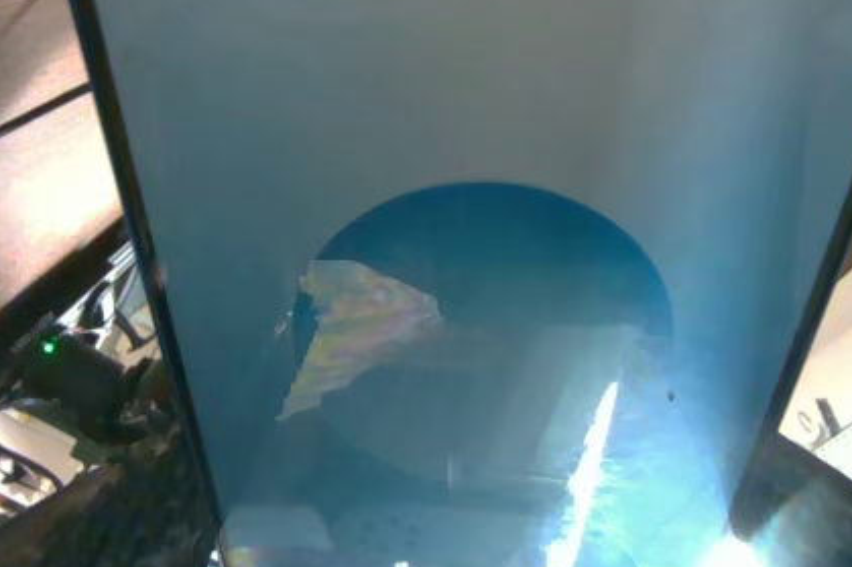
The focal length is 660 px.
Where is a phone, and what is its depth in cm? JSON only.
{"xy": [501, 94], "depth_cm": 6.6}
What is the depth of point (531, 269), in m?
0.07
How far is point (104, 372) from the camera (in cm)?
50.1
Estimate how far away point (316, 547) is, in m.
0.10
